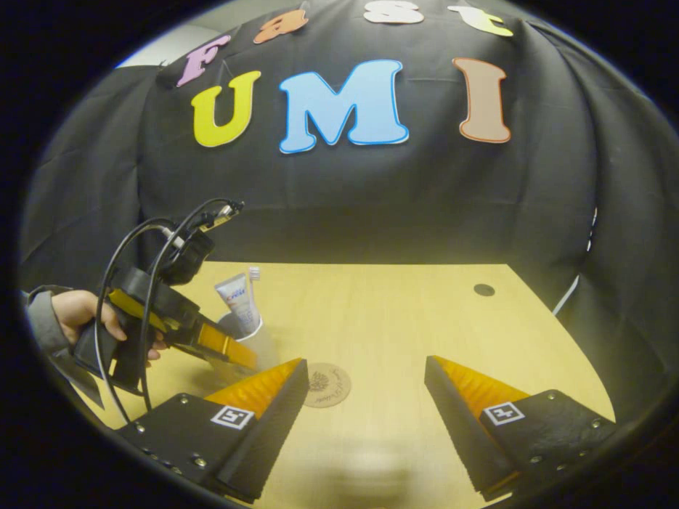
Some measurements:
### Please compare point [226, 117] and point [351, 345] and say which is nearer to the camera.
Point [351, 345]

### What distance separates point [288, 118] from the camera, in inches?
Approx. 21.0 in

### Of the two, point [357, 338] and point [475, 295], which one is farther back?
Point [475, 295]

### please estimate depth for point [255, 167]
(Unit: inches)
Approx. 24.1 in

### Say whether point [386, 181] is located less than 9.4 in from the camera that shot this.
No

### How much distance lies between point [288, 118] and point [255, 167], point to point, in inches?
Approx. 7.3 in

